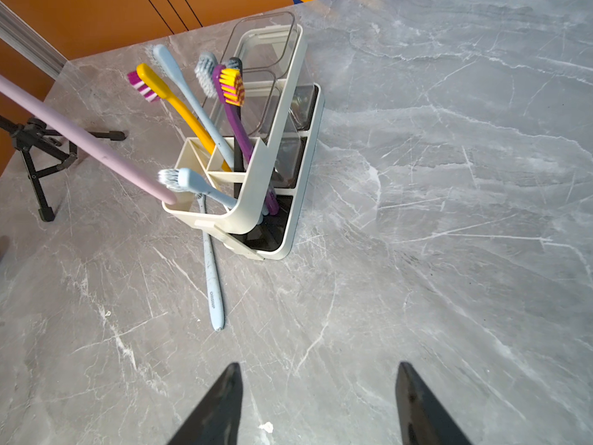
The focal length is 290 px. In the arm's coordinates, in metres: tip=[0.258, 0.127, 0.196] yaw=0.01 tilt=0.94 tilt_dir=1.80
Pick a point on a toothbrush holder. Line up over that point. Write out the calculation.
Toothbrush holder: pixel (269, 165)
Spot straight below the gripper: (379, 368)
Gap right in the picture ≈ -0.075 m
Gap up in the picture ≈ 0.154 m
Picture right, in the arm's axes = (cos(yaw), sin(yaw)) = (cos(0.01), sin(0.01)) = (1.000, 0.010)
Picture up, in the arm's axes = (-sin(yaw), cos(yaw)) = (-0.010, 1.000)
Move = gap right × picture right + gap up × picture up = -0.075 × (1.000, 0.010) + 0.154 × (-0.010, 1.000) = (-0.077, 0.153) m
Goal = tip + move = (0.258, 0.127) + (-0.077, 0.153) = (0.181, 0.280) m
Length of the move = √((-0.077)² + 0.153²) = 0.171 m
Lined up before moving (within 0.02 m)? 0.171 ≥ 0.02, so no
